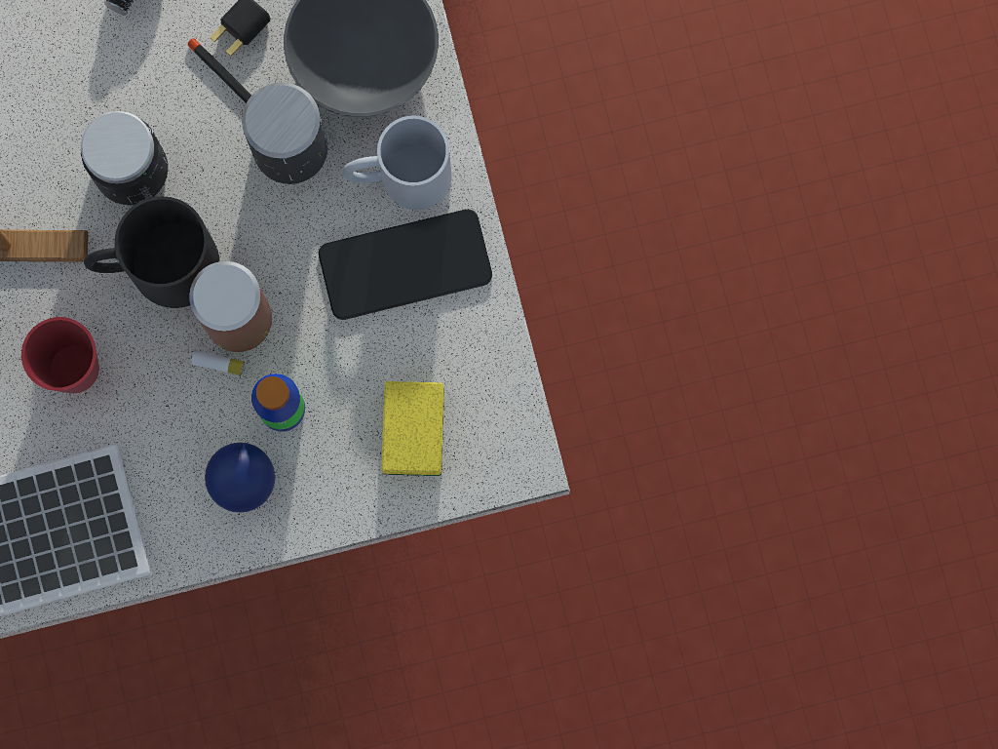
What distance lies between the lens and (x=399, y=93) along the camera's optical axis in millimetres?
2442

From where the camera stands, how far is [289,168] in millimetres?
2379

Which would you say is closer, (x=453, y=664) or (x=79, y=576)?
(x=79, y=576)

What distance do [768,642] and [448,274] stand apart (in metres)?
1.069

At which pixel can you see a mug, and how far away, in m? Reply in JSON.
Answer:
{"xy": [159, 250], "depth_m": 2.430}

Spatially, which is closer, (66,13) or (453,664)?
(66,13)

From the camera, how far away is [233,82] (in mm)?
2452

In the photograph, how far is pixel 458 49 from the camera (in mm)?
3436

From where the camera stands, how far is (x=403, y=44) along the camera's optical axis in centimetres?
246.1

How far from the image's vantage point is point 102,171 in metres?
2.350

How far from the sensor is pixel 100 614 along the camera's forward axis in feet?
10.860

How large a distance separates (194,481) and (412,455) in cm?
21.4

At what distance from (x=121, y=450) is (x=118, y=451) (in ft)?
0.042

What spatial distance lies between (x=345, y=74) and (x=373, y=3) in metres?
0.076

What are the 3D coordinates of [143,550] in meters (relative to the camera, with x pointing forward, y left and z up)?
(2.373, 0.340, -0.168)

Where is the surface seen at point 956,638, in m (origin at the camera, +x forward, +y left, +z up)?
(3.298, -0.608, -0.350)

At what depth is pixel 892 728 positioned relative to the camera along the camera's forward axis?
10.759 ft
